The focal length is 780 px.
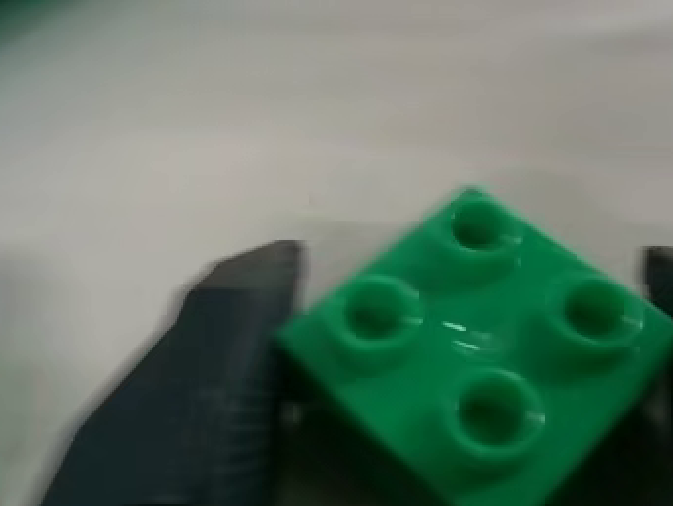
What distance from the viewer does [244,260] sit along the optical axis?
0.324 ft

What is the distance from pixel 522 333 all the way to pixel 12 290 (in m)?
0.081

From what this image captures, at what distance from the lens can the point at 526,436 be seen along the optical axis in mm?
74

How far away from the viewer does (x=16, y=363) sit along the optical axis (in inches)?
4.56

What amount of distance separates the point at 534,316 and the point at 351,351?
0.067 ft

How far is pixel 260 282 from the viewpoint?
0.090 meters

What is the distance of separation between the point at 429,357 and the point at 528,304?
1.3 centimetres

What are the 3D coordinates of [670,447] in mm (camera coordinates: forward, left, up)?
(92, -41, -24)

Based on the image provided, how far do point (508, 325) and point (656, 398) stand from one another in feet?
0.090

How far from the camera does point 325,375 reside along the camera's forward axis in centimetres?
8.3

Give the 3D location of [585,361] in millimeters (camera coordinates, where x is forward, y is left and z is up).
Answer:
(79, -26, -11)

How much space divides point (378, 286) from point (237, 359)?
1.8 cm

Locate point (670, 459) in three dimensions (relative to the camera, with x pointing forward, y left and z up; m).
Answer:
(0.092, -0.041, -0.025)

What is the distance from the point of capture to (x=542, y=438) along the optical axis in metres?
0.075

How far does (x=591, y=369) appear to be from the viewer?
79 mm

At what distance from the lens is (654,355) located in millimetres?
80

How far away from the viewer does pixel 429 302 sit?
86 mm
